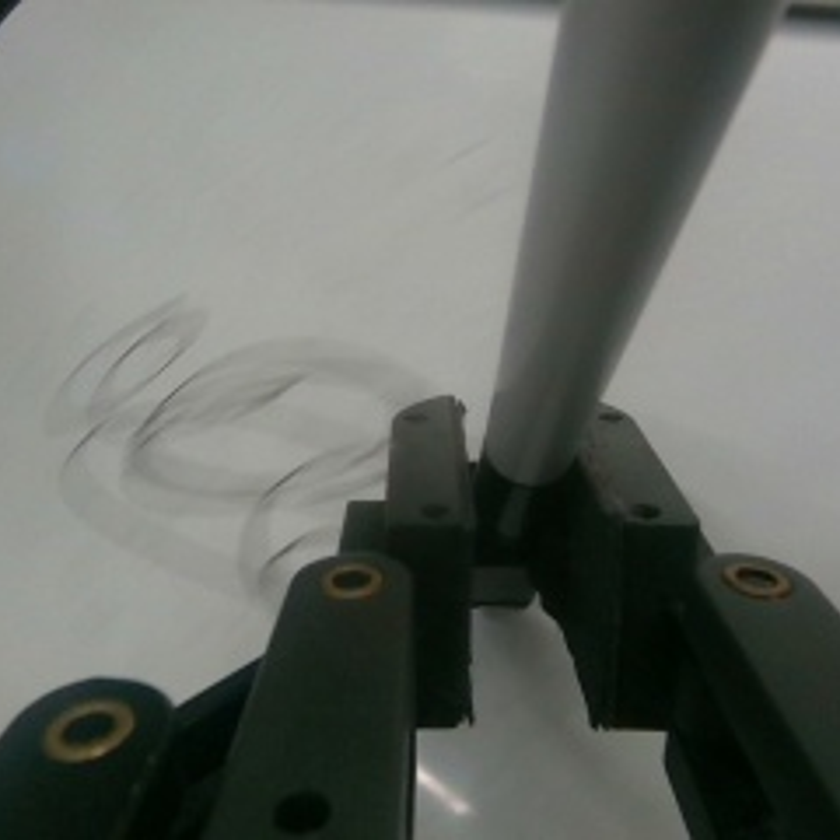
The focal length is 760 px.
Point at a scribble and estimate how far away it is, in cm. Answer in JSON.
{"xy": [225, 449], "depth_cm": 15.3}
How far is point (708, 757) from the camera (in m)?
0.068
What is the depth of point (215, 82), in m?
0.201
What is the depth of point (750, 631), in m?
0.062
